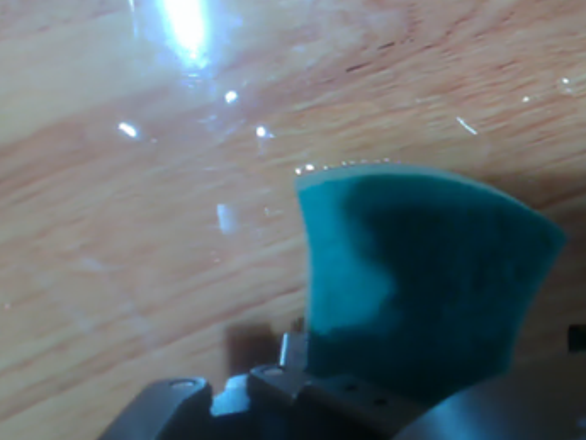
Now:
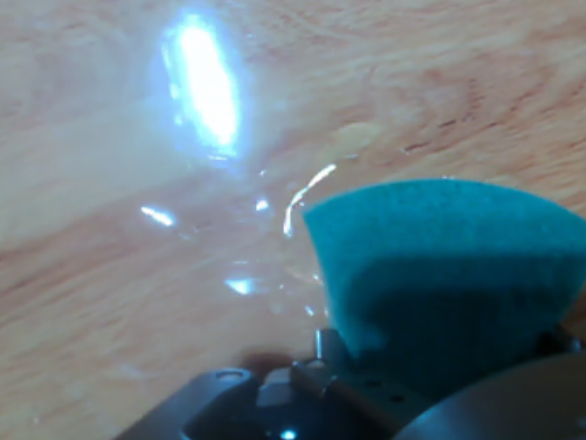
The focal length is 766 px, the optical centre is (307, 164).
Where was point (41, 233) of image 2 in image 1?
[10, 139]
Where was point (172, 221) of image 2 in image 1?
[134, 133]
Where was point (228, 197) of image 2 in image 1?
[183, 110]
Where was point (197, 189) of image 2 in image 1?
[155, 101]
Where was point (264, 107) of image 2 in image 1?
[217, 26]
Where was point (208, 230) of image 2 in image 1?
[164, 139]
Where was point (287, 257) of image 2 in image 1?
[237, 165]
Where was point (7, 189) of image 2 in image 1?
out of view
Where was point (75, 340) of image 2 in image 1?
[43, 237]
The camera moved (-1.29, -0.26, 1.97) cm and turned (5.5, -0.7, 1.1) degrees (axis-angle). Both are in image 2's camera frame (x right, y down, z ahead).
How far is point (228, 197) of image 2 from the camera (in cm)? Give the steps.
Match in image 1: (183, 110)
Lens distortion: small
Corrected for the turn = (183, 110) rotated by (-5.5, 0.7, -1.1) degrees = (193, 186)
Disparity in x = 193 - 228 = -35 px
Pixels from centre = 193 - 307 = -114 px
Depth = (focal length * move right - pixels from centre * move ahead) / disparity = (766 * (-1.29) - (-114) * 1.97) / (-35) = (-988.14 - (-224.58)) / (-35) = -763.56 / (-35) = 21.8 cm
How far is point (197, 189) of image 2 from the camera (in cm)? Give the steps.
Match in image 1: (155, 101)
Lens distortion: small
Corrected for the turn = (155, 101) rotated by (-5.5, 0.7, -1.1) degrees = (165, 178)
Disparity in x = 165 - 197 = -32 px
Pixels from centre = 165 - 307 = -142 px
Depth = (focal length * move right - pixels from centre * move ahead) / disparity = (766 * (-1.29) - (-142) * 1.97) / (-32) = (-988.14 - (-279.74)) / (-32) = -708.4 / (-32) = 22.1 cm
